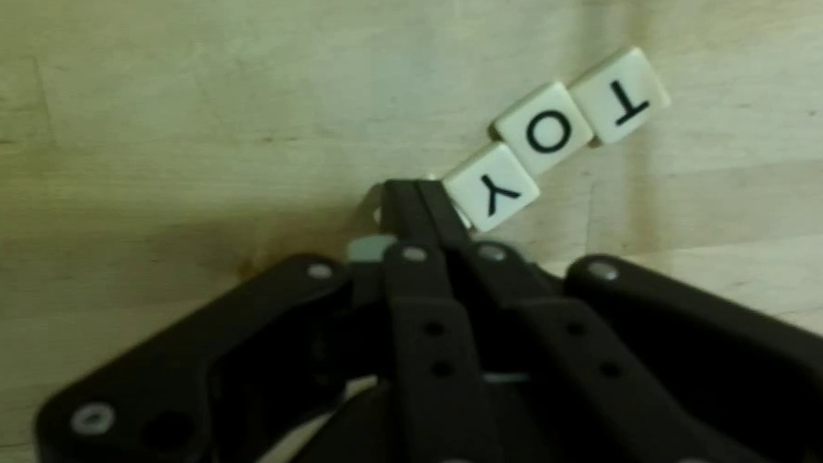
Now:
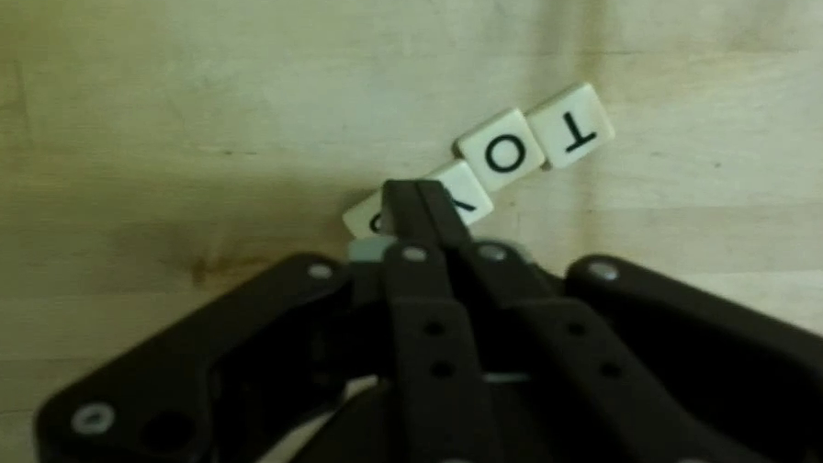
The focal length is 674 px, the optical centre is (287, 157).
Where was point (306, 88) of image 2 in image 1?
[349, 62]
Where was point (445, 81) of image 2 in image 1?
[502, 41]
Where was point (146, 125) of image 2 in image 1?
[178, 116]
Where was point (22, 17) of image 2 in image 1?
[37, 7]
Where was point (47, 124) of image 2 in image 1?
[71, 123]
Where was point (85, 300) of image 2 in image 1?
[126, 313]
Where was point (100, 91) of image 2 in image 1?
[126, 82]
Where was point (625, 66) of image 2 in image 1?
[703, 9]
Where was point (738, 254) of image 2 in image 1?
out of view
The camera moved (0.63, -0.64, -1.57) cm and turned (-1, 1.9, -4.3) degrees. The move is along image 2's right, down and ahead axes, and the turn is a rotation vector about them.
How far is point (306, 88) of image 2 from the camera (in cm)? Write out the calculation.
Same point in image 1: (349, 62)
Lens distortion: small
Corrected for the turn = (349, 62) rotated by (1, -1.9, 4.3) degrees = (334, 54)
Disparity in y = 54 − 88 = -34 px
Pixels from centre = 54 − 157 = -103 px
Depth = (focal length × move down − pixels from centre × move ahead) / disparity = (674 × (-0.64) − (-103) × (-1.57)) / (-34) = (-431.36 − 161.71) / (-34) = -593.07 / (-34) = 17.4 cm
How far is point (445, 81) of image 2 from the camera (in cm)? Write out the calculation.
Same point in image 1: (502, 41)
Lens distortion: small
Corrected for the turn = (502, 41) rotated by (1, -1.9, 4.3) degrees = (487, 46)
Disparity in x = 487 − 445 = 42 px
Pixels from centre = 487 − 287 = 200 px
Depth = (focal length × move right − pixels from centre × move ahead) / disparity = (674 × 0.63 − 200 × (-1.57)) / 42 = (424.62 − (-314)) / 42 = 738.62 / 42 = 17.6 cm
